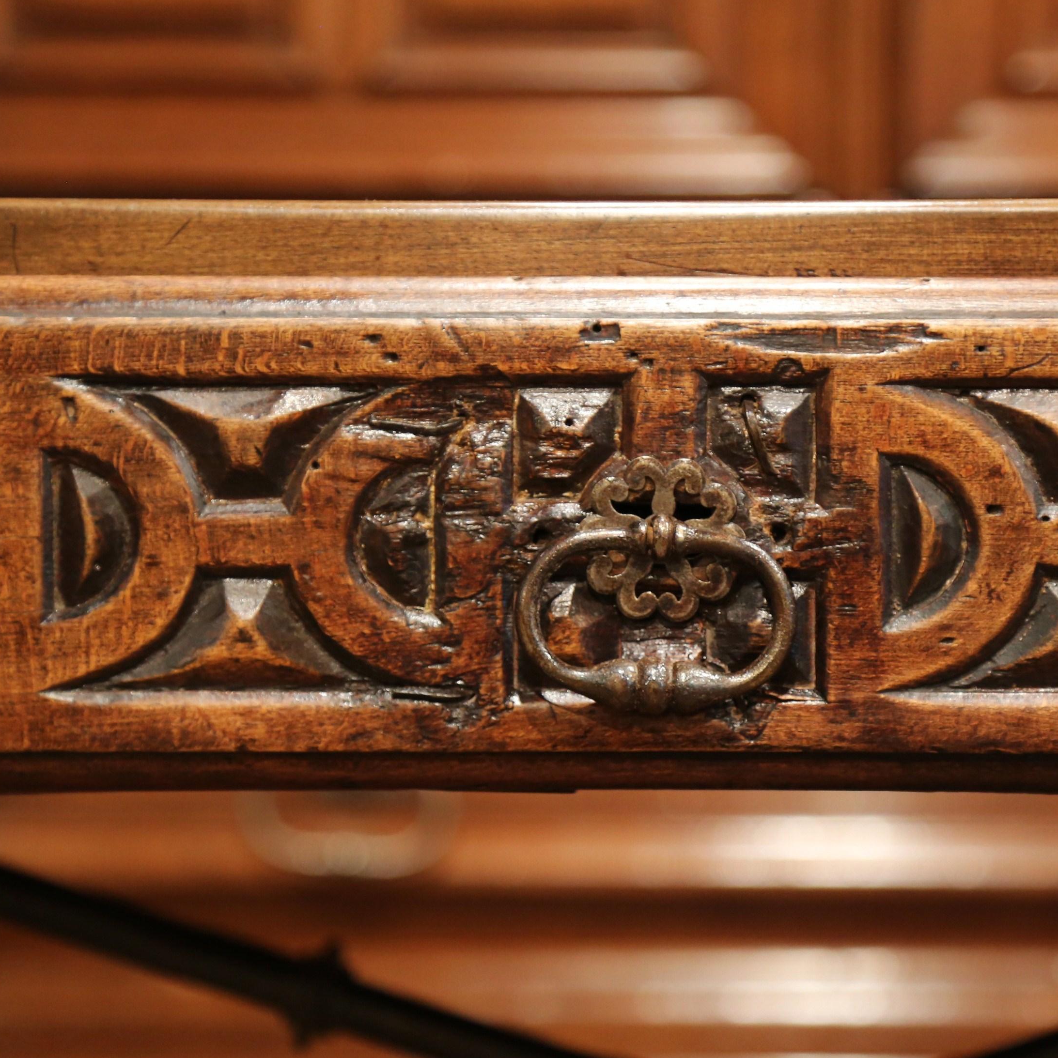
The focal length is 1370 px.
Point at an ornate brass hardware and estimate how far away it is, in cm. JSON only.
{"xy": [690, 575], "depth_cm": 35.0}
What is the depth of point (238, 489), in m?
0.354
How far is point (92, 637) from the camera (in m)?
0.353
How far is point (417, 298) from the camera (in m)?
0.354
